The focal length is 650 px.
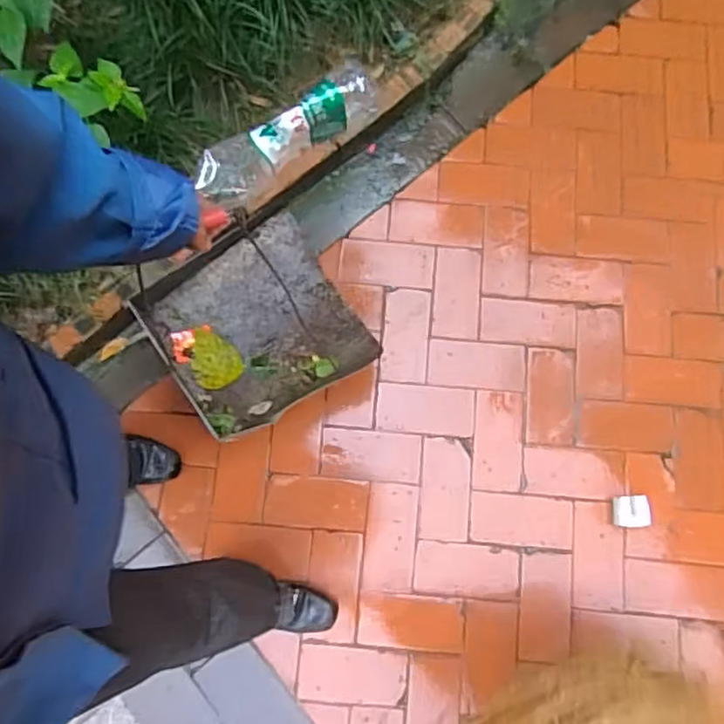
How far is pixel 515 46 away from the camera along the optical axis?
1.382m

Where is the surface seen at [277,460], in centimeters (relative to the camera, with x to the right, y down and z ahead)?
(-15.8, 18.4, 121.4)

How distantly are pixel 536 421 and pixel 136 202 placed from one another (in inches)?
35.47

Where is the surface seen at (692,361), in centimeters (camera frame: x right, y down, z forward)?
(63.5, -0.1, 124.6)

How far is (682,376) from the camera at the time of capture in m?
1.236

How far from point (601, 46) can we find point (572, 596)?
43.93 inches

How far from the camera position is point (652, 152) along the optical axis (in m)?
1.331

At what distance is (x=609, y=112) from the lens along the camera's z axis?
135.3 centimetres

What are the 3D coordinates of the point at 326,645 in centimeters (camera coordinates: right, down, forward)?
(-6.3, 50.3, 114.8)

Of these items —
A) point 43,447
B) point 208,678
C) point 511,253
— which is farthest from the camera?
point 511,253

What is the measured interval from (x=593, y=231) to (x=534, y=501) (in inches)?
21.65

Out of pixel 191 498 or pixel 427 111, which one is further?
pixel 427 111

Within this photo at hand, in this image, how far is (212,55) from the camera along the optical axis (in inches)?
46.89

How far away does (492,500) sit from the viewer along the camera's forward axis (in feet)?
3.914

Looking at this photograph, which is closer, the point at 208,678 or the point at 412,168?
the point at 208,678

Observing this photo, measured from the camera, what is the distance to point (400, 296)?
4.212 feet

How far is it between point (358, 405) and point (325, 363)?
13.0cm

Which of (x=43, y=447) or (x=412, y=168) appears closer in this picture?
(x=43, y=447)

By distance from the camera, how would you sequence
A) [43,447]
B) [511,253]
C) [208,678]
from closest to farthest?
[43,447], [208,678], [511,253]

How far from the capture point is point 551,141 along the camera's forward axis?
1.335m

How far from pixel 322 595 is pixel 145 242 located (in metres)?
0.806

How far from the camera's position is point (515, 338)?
4.133 feet

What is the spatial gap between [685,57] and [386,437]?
101.6cm
